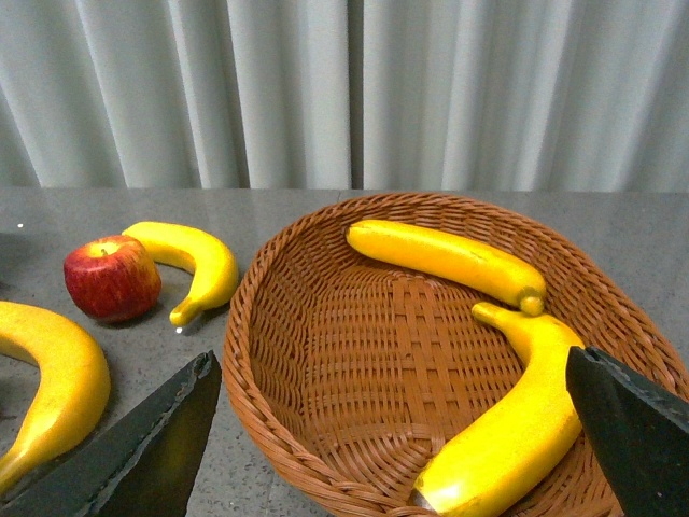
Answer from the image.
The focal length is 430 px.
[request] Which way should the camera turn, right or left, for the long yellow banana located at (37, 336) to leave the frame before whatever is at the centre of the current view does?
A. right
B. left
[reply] A
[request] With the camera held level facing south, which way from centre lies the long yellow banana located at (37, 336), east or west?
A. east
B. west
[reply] A
